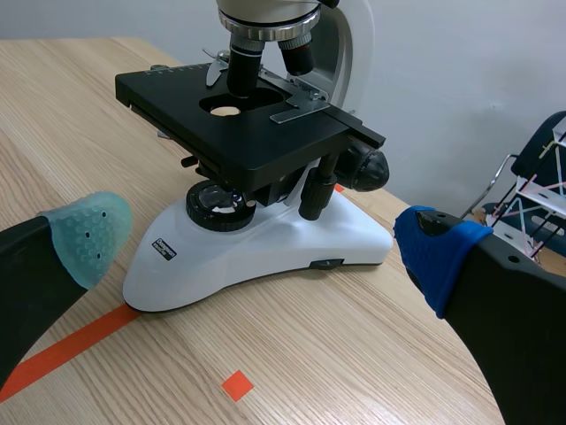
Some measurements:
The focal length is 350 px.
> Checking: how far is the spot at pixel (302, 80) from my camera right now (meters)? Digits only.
0.327
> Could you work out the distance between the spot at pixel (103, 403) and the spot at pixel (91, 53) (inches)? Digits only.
28.1
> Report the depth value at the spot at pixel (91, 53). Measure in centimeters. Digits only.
71.4
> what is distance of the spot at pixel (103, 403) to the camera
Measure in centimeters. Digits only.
25.3
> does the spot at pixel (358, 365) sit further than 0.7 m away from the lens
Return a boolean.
False
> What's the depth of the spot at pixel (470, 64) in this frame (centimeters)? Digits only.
132.1
